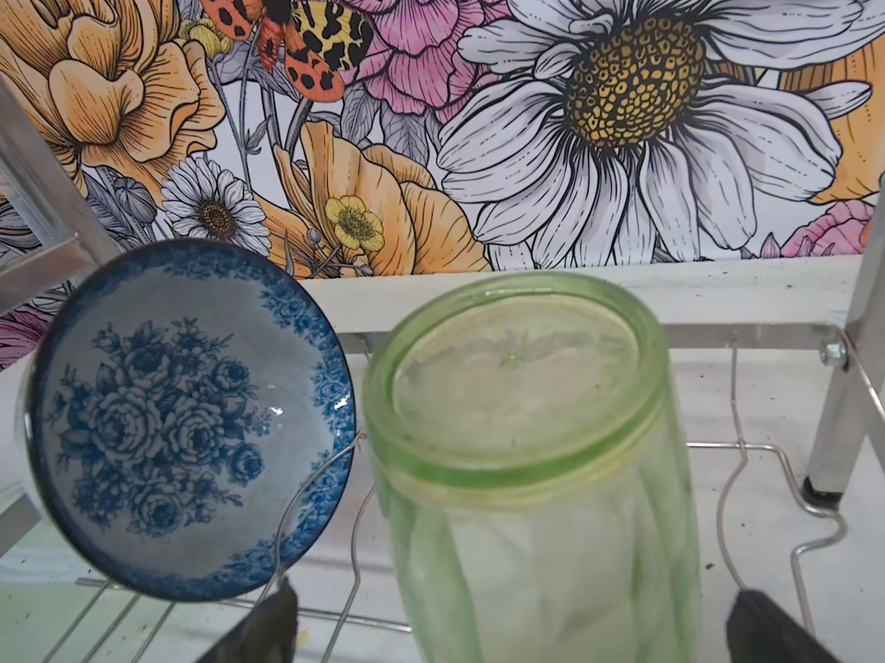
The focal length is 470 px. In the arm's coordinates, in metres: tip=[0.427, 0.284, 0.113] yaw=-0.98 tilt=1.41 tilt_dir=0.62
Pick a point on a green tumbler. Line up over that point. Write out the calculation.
Green tumbler: at (531, 486)
Where the gripper would land: (508, 619)
Offset right in the image ≈ 0.010 m
Offset up in the image ≈ 0.004 m
Image right, in the arm's axes = (cos(yaw), sin(yaw)) = (cos(-0.98), sin(-0.98)) = (0.557, -0.830)
Image up, in the arm's axes = (-sin(yaw), cos(yaw)) = (0.830, 0.557)
Move = offset right × image right + offset up × image up = 0.010 × (0.557, -0.830) + 0.004 × (0.830, 0.557) = (0.009, -0.006) m
Target = tip + move = (0.427, 0.284) + (0.009, -0.006) = (0.436, 0.278) m
Distance to move = √(0.009² + (-0.006)²) = 0.011 m
Lined up before moving (within 0.02 m)? 0.011 < 0.02, so yes
